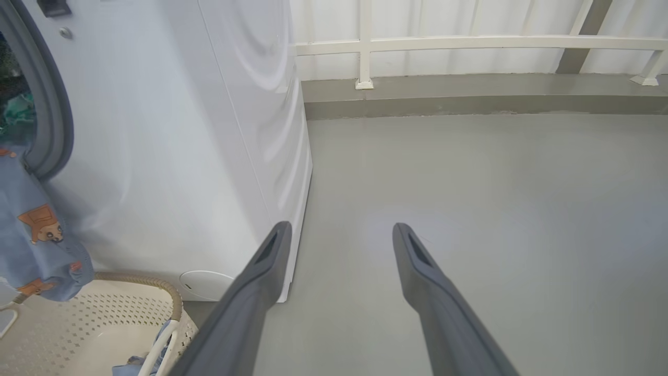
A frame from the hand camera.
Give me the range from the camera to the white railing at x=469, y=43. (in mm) 892 mm
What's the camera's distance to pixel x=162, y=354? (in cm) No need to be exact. 30 cm
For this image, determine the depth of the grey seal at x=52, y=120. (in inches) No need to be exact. 9 in
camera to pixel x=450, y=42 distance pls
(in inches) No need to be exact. 35 in
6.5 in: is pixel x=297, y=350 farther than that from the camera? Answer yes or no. yes
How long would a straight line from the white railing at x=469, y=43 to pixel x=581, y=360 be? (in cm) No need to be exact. 93 cm
